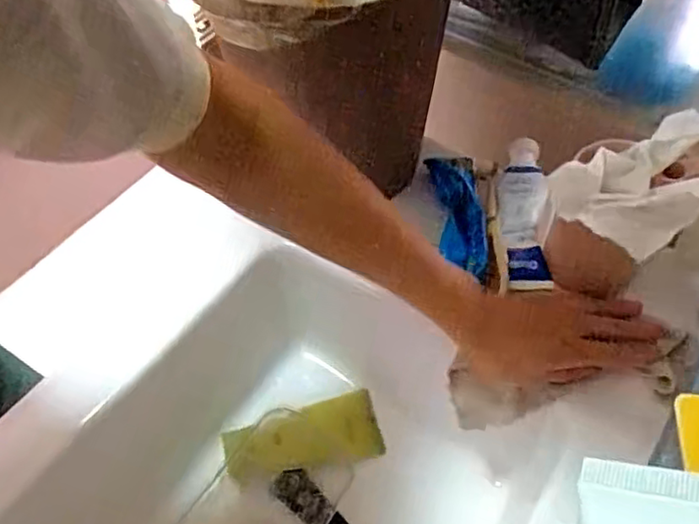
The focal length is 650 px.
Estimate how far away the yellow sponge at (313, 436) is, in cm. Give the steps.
Edges: (224, 459), (376, 420)
Actual size ≈ 15.7 cm
Size in the image = √((376 − 224)² + (459 − 420)²) = 157 px
Distance from the camera = focal length × actual size / size in the image = 650 × 15.7 / 157 = 65.0 cm
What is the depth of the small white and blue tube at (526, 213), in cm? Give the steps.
Edges: (516, 139), (528, 290)
Actual size ≈ 14.2 cm
Size in the image = √((528 − 516)² + (290 − 139)²) = 151 px
Distance from the camera = focal length × actual size / size in the image = 650 × 14.2 / 151 = 61.1 cm
